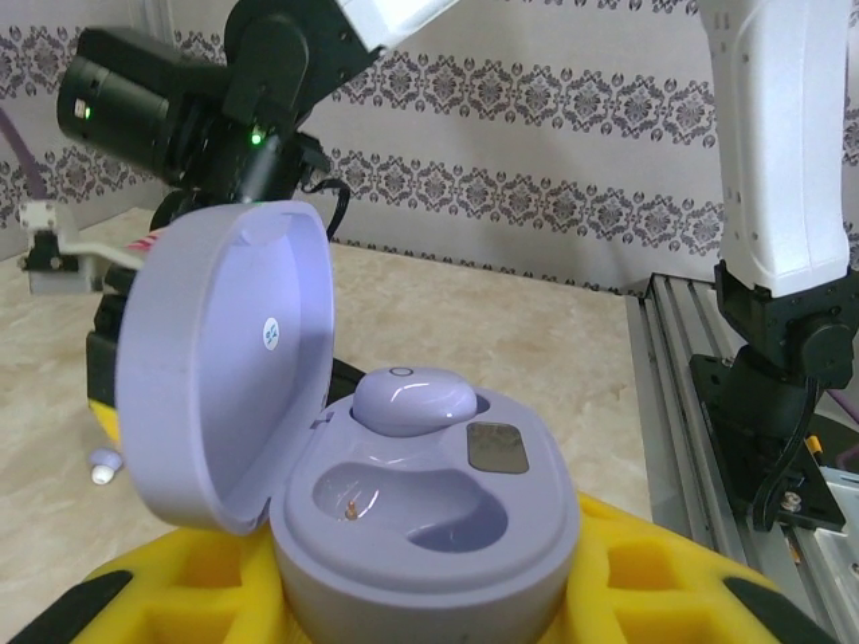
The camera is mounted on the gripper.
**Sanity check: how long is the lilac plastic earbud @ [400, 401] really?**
2.1 cm

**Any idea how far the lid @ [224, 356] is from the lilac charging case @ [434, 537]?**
3.7 cm

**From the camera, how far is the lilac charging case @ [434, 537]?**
6.8 cm

